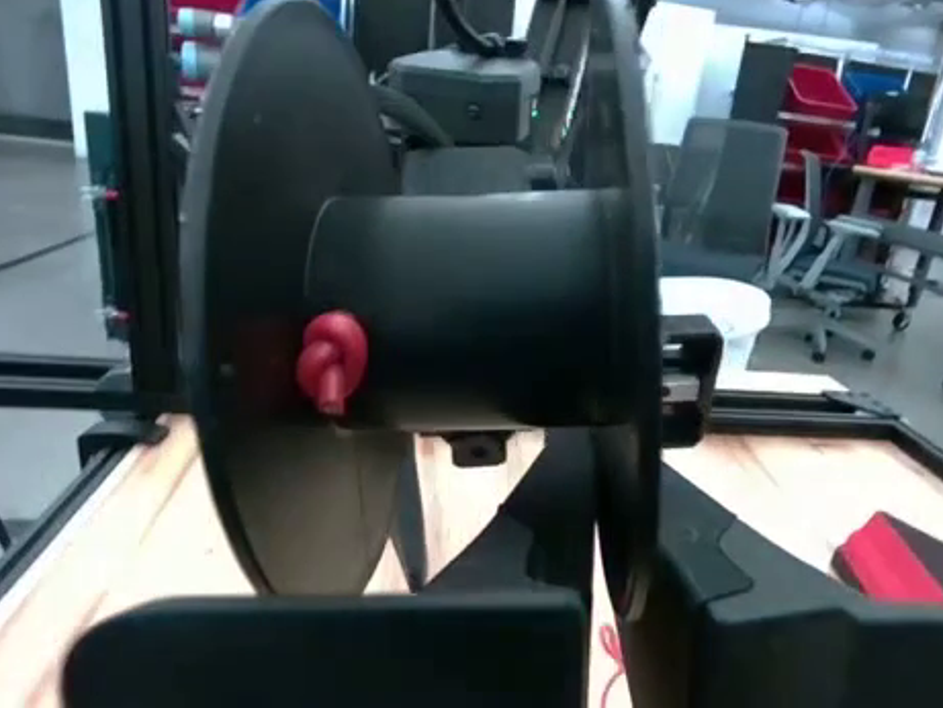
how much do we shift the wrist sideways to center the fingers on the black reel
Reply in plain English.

Roughly 31 mm to the left for the black reel.

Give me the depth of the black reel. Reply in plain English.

98 mm or so.

